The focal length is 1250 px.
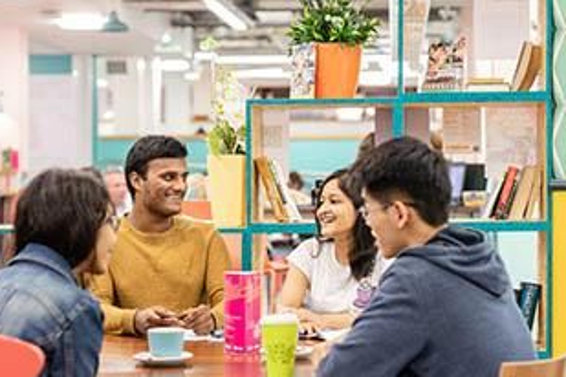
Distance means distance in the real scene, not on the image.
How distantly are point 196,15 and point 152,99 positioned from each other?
2102 millimetres

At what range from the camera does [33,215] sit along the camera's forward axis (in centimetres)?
258

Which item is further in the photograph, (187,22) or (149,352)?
(187,22)

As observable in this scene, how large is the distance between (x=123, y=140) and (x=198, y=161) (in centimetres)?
106

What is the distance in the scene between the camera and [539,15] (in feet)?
15.0

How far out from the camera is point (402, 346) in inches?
97.7

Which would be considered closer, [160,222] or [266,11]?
[160,222]

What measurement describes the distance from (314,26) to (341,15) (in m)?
0.11

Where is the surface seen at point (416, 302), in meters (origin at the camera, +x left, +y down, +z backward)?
(-0.27, 0.23, -2.49)

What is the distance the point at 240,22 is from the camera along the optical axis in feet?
47.2

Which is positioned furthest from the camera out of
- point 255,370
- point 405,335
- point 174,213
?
point 174,213

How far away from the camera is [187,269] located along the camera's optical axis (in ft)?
12.9

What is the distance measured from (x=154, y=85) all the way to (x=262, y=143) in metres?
14.7

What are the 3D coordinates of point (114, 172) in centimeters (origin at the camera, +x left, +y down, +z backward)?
(123, -11, -919)

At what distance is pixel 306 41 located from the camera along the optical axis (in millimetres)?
4411

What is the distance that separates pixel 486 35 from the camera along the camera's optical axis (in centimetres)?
460

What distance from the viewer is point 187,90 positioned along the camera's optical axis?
68.2 ft

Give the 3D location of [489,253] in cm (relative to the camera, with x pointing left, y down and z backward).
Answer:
(-44, 14, -262)

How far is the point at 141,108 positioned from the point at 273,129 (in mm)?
14481

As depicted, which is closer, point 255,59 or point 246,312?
point 246,312

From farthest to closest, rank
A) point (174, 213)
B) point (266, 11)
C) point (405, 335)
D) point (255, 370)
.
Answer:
point (266, 11) → point (174, 213) → point (255, 370) → point (405, 335)

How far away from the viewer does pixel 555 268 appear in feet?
14.5

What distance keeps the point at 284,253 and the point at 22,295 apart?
704 cm
